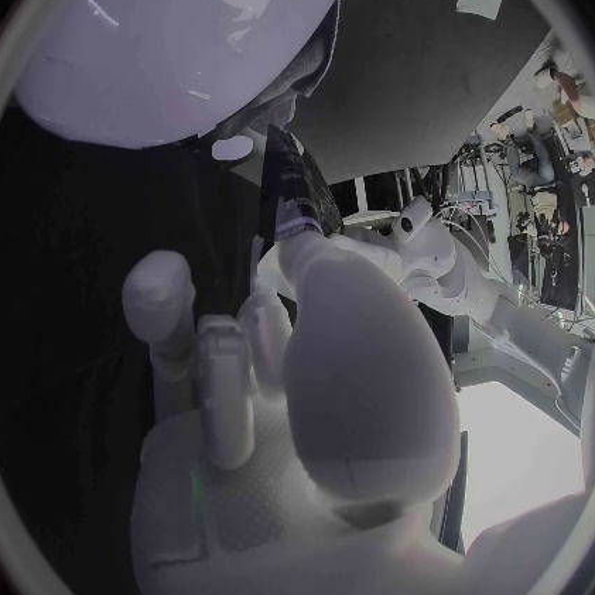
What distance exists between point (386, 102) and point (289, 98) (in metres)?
0.173

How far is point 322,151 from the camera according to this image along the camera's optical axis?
0.390m

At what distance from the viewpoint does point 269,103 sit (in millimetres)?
195

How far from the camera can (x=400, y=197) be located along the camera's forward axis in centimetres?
139.0

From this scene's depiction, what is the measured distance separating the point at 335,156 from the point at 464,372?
10.092 ft

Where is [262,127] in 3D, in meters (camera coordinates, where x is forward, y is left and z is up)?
(0.236, 0.052, 0.201)

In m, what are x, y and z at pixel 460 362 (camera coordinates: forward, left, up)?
(2.261, -2.539, -0.815)

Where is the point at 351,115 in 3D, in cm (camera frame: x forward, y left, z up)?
(26.9, -9.5, 25.8)

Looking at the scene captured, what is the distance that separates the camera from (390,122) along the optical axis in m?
0.282

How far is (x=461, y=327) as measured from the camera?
7.784ft

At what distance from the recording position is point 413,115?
0.256 metres

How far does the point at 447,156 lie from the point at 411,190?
2.716 ft

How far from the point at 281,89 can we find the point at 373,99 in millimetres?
173

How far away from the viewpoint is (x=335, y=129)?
12.15 inches

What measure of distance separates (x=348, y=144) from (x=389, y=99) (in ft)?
0.480

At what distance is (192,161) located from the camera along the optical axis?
12.10 inches

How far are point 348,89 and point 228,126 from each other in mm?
181

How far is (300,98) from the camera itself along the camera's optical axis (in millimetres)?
227
